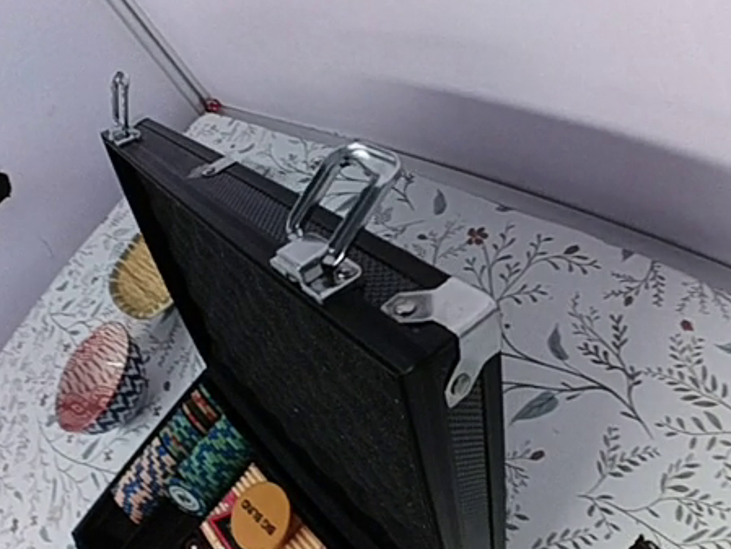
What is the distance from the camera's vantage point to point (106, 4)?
75.2 cm

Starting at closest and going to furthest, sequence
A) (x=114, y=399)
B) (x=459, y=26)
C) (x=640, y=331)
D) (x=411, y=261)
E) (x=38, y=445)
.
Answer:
1. (x=411, y=261)
2. (x=640, y=331)
3. (x=459, y=26)
4. (x=114, y=399)
5. (x=38, y=445)

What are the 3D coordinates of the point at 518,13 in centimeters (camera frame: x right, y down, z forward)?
(8.8, -15.6, 29.7)

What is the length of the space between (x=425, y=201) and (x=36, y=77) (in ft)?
2.175

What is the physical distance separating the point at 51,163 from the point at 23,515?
0.540 metres

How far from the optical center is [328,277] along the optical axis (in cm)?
14.2

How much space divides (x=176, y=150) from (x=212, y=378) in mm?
222

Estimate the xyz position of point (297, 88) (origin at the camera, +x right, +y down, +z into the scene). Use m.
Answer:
(-0.082, -0.216, 0.622)

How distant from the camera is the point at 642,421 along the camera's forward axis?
0.936 feet

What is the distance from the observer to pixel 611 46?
0.265 meters

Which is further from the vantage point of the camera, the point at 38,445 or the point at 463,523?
the point at 38,445

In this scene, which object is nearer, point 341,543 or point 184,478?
point 341,543

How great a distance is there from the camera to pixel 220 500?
1.226ft

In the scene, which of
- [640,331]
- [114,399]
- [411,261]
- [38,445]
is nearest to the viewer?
[411,261]

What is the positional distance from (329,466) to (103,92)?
76.7cm

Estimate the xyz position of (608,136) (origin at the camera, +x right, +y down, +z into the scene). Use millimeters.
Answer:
(154, -90, 324)

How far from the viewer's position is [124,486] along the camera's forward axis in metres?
0.389

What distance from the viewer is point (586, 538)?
26.2cm

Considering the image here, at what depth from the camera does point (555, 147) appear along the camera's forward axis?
1.228 ft

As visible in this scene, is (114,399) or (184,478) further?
(114,399)

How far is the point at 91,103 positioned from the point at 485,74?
2.286 feet

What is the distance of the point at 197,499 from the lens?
37.5cm

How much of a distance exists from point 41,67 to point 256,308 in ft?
2.466
